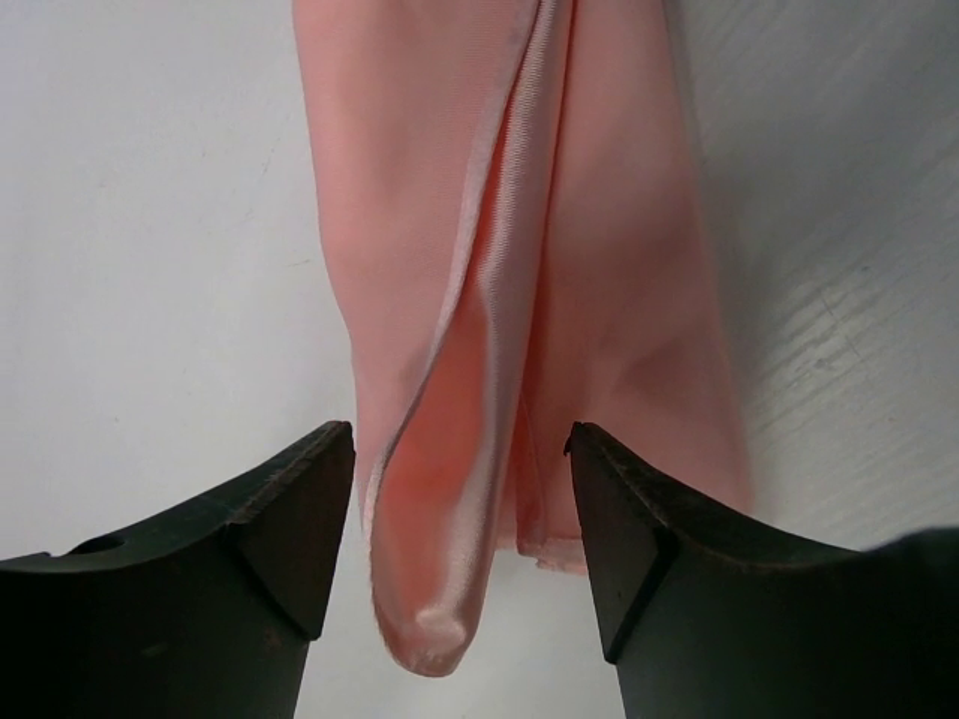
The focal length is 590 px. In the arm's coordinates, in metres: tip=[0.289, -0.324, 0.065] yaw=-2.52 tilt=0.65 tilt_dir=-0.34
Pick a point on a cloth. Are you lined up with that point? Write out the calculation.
Cloth: at (517, 255)
Where the gripper would land if lowered vertically: (476, 416)
Offset right in the image ≈ 0.007 m
Offset up in the image ≈ 0.041 m
Image right, in the arm's axes = (cos(yaw), sin(yaw)) = (cos(-2.52), sin(-2.52)) = (-0.813, -0.582)
Image up, in the arm's axes = (-sin(yaw), cos(yaw)) = (0.582, -0.813)
Move = offset right × image right + offset up × image up = 0.007 × (-0.813, -0.582) + 0.041 × (0.582, -0.813) = (0.018, -0.037) m
Goal = tip + move = (0.289, -0.324) + (0.018, -0.037) = (0.307, -0.361) m
Distance to move = √(0.018² + (-0.037)²) = 0.041 m
Lined up (within 0.02 m)? 0.041 ≥ 0.02, so no
